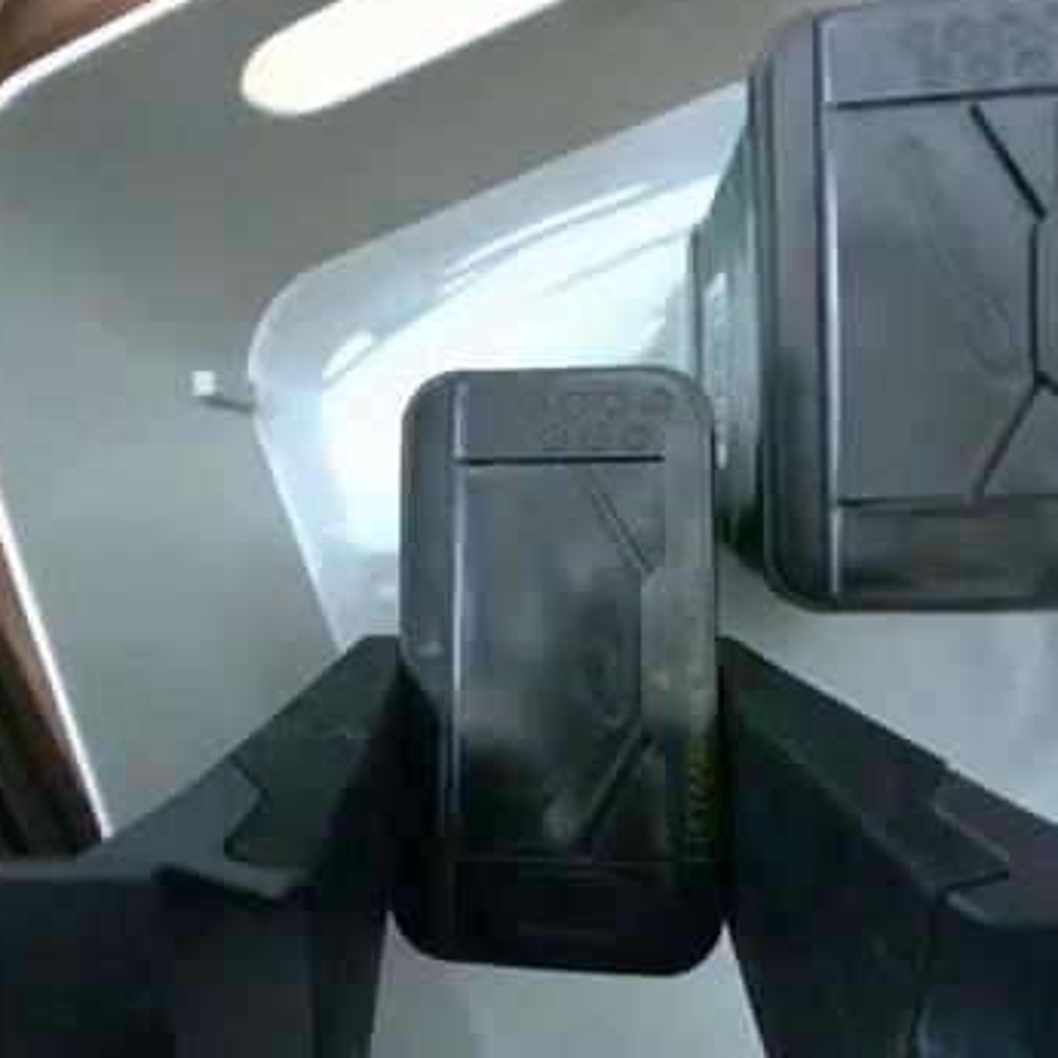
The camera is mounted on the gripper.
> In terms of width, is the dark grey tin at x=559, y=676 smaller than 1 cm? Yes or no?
no
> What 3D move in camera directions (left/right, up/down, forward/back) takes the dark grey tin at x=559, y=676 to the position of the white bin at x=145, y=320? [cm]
5.8 cm to the left, 4.6 cm up, 6.6 cm forward
